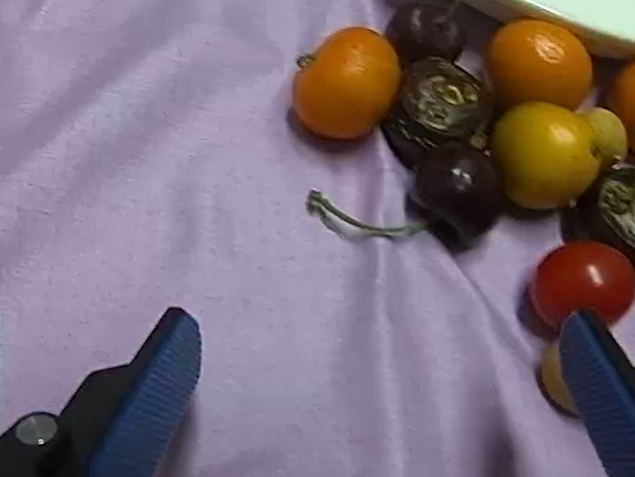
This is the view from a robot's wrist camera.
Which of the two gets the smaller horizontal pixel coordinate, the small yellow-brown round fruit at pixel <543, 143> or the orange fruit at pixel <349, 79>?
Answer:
the orange fruit
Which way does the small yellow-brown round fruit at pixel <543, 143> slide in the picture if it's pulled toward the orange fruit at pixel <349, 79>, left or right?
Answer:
left
